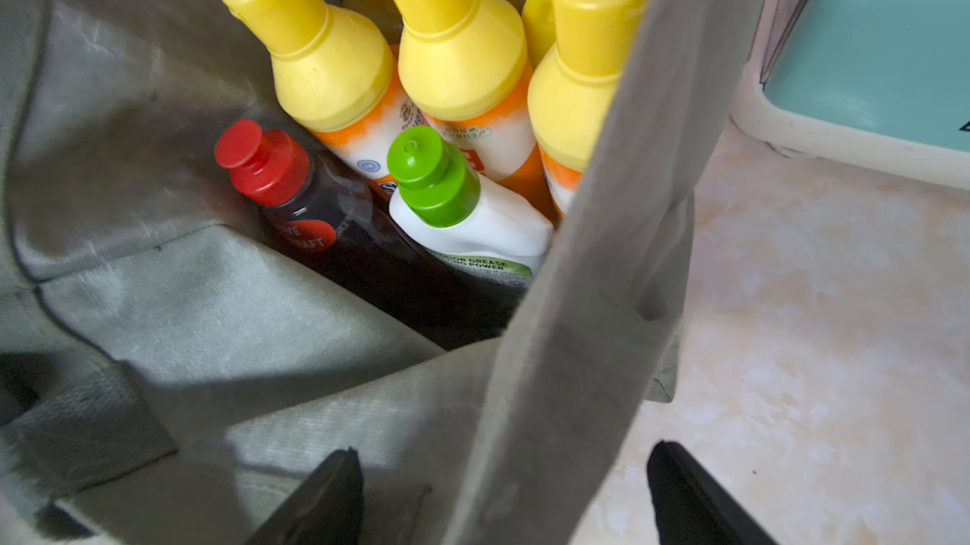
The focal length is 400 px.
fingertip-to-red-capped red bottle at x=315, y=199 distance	14.8 cm.
